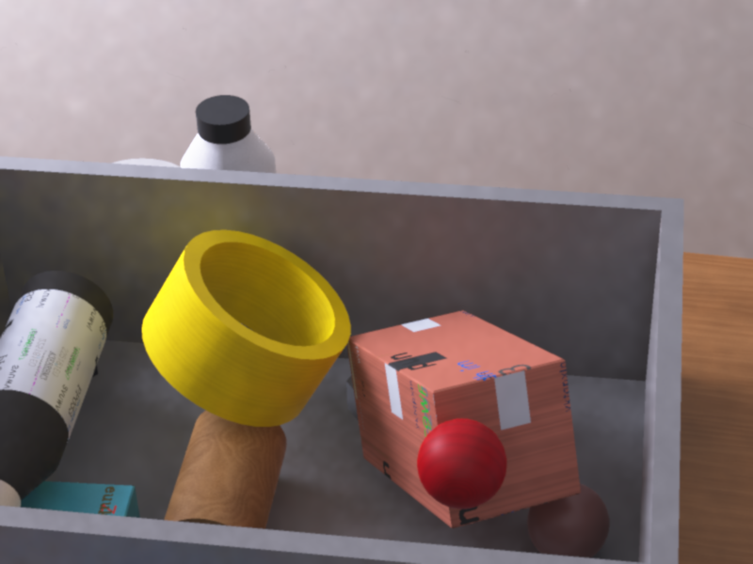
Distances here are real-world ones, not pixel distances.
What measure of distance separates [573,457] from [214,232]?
220 mm

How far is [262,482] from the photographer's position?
2.795 ft

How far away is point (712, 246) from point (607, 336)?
0.471 meters

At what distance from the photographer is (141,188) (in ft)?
3.021

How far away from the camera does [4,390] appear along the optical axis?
845 mm

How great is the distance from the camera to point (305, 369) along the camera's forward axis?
2.798 feet

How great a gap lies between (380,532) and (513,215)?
17.5 cm

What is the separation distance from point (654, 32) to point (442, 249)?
0.428 m

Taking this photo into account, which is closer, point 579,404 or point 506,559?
point 506,559

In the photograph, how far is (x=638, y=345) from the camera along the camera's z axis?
0.939 meters

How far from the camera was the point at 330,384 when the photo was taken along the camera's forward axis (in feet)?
3.149

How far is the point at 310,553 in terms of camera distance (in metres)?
0.708

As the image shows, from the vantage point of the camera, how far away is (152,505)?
89.3cm

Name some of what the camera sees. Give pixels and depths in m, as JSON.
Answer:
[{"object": "ball", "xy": [569, 524], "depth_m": 0.829}]

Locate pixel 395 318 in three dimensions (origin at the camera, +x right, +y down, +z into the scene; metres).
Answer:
(0.011, 0.020, 0.952)

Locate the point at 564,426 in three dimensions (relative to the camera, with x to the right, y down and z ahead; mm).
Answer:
(87, 67, 810)

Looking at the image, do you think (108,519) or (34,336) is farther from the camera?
(34,336)

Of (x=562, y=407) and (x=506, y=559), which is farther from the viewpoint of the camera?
(x=562, y=407)
